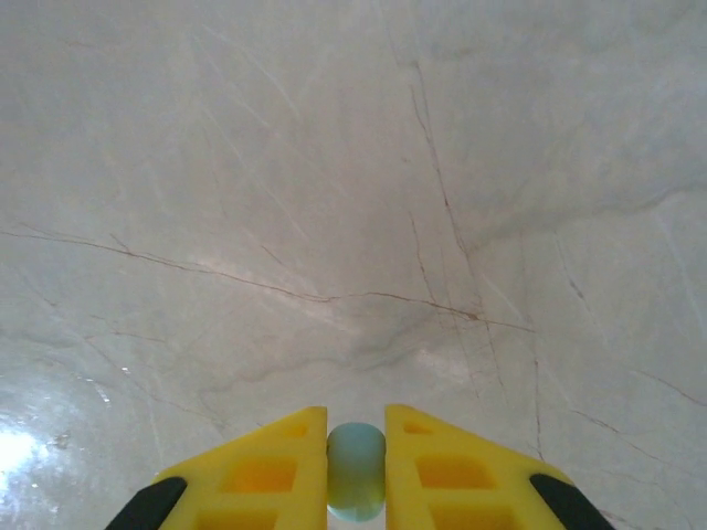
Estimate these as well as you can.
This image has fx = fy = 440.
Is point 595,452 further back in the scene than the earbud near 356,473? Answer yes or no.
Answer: yes
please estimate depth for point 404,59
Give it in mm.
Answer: 89
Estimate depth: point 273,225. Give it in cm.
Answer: 10.9
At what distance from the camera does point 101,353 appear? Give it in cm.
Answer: 14.2
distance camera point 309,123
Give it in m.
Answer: 0.098
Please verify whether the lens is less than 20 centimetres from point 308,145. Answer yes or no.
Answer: yes
